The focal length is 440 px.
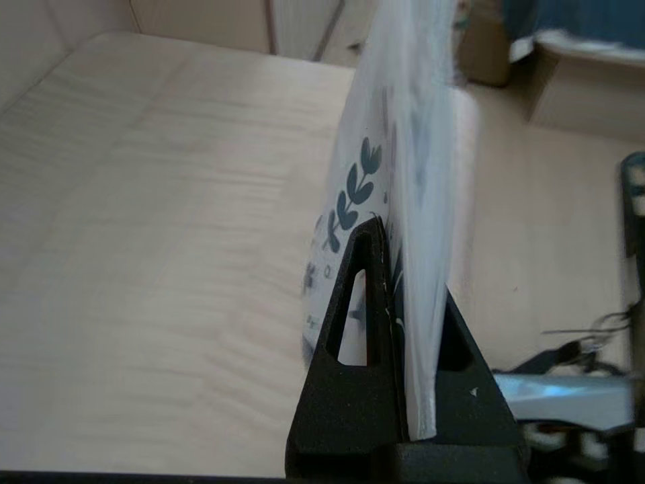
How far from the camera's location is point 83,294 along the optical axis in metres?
0.252

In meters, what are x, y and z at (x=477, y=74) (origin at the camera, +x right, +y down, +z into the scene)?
(0.559, -0.599, 1.550)

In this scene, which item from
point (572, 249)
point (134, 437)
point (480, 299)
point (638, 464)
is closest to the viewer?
point (134, 437)

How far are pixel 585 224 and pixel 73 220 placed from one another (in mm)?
1346

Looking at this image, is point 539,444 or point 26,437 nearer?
point 26,437

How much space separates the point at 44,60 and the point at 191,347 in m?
0.298

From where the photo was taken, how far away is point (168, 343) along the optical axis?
0.235 m

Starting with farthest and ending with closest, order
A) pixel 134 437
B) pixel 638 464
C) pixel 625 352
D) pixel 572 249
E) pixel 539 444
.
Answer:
pixel 572 249 > pixel 539 444 > pixel 625 352 > pixel 638 464 > pixel 134 437

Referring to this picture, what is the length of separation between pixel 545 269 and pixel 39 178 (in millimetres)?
1168

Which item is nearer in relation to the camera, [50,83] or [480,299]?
[50,83]

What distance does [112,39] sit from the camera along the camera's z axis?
40.9 cm

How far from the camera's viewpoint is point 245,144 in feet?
1.063

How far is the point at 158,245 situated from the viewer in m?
0.272

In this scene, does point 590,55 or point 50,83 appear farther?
point 590,55

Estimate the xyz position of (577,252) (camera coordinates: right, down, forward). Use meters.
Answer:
(0.718, 0.030, 1.187)

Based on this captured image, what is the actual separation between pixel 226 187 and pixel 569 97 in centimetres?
143.6

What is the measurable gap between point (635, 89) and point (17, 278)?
161.2 centimetres

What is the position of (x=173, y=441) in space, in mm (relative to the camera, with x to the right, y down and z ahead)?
(-69, 93, 206)

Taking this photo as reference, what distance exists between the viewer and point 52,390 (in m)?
0.221

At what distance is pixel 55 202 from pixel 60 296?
75 mm

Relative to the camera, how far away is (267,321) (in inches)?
9.50

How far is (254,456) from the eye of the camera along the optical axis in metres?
0.201

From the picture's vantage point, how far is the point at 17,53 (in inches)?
13.91
